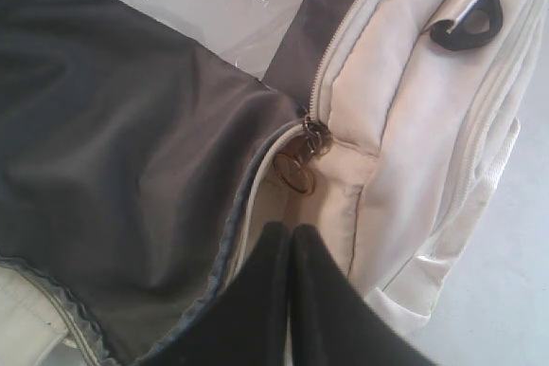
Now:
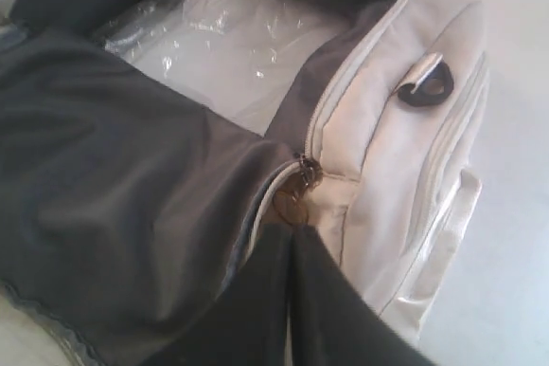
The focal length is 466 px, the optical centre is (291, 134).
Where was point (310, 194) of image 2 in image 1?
[317, 163]
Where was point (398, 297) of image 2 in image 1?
[417, 255]
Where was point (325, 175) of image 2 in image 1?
[335, 142]
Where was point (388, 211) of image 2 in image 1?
[413, 190]
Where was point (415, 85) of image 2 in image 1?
[453, 23]
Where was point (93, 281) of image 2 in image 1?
[77, 242]
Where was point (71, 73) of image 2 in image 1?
[33, 1]
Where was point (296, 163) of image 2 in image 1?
[300, 126]
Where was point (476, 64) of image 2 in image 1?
out of view
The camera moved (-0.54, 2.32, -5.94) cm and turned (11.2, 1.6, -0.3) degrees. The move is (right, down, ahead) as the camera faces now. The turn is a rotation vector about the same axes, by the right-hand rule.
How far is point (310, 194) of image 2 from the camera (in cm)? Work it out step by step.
Same point in image 1: (317, 163)
Lens distortion: small
With the camera's turn undone = (317, 163) rotated by (-11.2, -1.6, 0.3) degrees = (304, 257)
Shift in y = 257 − 194 = 63 px
Pixels from centre = 257 − 134 = 123 px
Depth = (focal length × move down − pixels from centre × move ahead) ÷ shift = (466 × 2.32 − 123 × (-5.94)) ÷ 63 = (1081.12 − (-730.62)) ÷ 63 = 1811.74 ÷ 63 = 28.8 cm
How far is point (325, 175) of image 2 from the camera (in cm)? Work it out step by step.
Same point in image 1: (335, 142)
Lens distortion: small
With the camera's turn undone = (335, 142) rotated by (-11.2, -1.6, 0.3) degrees = (322, 235)
Shift in y = 235 − 175 = 60 px
Pixels from centre = 235 − 134 = 101 px
Depth = (focal length × move down − pixels from centre × move ahead) ÷ shift = (466 × 2.32 − 101 × (-5.94)) ÷ 60 = (1081.12 − (-599.94)) ÷ 60 = 1681.06 ÷ 60 = 28.0 cm
